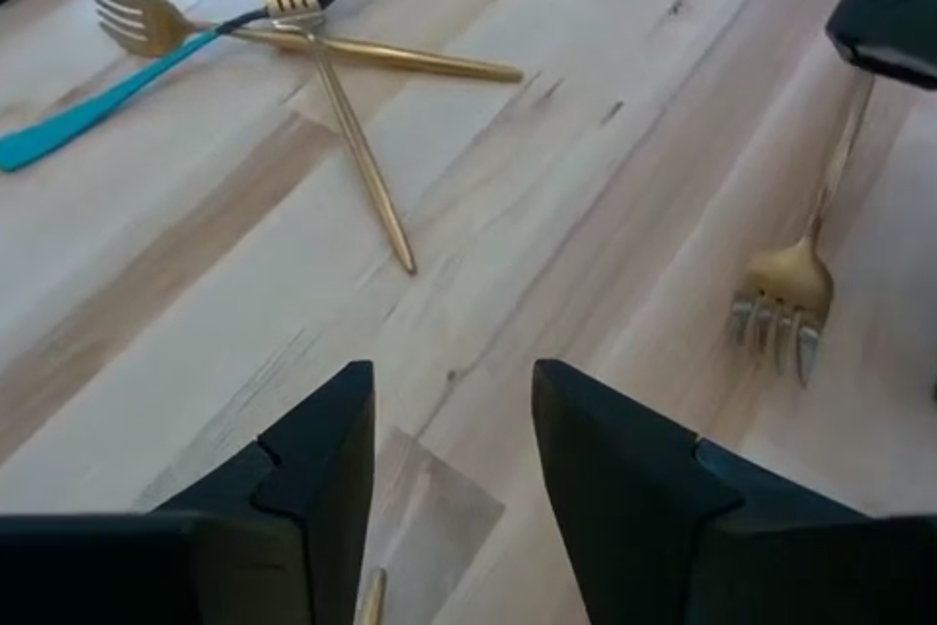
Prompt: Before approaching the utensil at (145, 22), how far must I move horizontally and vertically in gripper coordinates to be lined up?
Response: left by 5.1 in, then up by 2.7 in

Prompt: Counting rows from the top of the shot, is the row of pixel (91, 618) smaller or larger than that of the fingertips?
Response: larger

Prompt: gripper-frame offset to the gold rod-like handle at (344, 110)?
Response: left by 1.3 in, then up by 1.2 in, then forward by 6.9 in

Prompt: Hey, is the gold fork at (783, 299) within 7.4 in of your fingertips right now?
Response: yep

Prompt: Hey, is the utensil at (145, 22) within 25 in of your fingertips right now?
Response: yep

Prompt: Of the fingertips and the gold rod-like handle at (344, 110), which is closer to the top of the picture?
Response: the gold rod-like handle at (344, 110)

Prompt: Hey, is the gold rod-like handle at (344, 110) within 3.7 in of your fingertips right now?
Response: nope

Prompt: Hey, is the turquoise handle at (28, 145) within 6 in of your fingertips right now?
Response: nope

